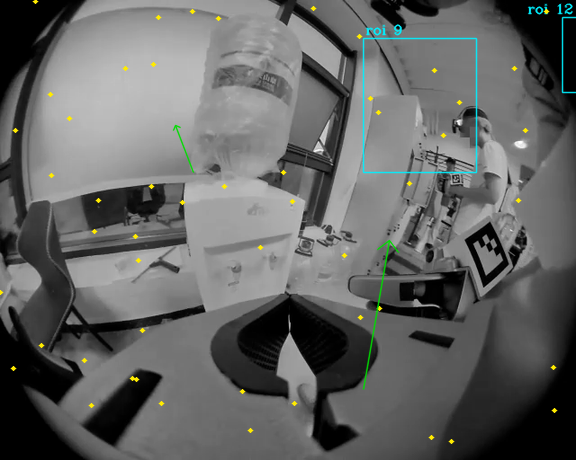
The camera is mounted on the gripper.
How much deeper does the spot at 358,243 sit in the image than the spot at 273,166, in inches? 28.3 inches.
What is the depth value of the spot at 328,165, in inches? 48.8 inches.
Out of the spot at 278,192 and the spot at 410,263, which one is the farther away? The spot at 410,263.
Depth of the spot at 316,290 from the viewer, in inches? 42.7 inches.
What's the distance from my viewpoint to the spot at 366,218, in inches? 44.1 inches.
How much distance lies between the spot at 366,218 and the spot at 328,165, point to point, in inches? 24.4 inches.
